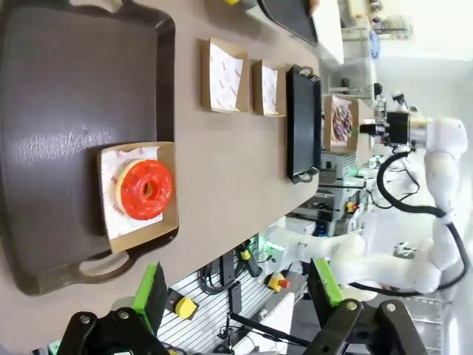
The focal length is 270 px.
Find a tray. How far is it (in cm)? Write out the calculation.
Location: (304, 99)
Endpoints: (304, 66), (304, 182)
Size in pixels = 182 − 66 = 116 px
Actual size ≈ 41.7 cm
Depth = focal length × actual size ÷ size in pixels = 270 × 41.7 ÷ 116 = 97.1 cm
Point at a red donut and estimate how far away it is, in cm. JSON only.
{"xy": [145, 181], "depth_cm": 37.1}
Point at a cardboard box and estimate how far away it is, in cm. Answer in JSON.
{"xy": [150, 232], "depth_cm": 40.6}
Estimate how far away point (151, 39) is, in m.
0.382
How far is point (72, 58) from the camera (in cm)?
28.2
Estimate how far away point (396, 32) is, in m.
3.564
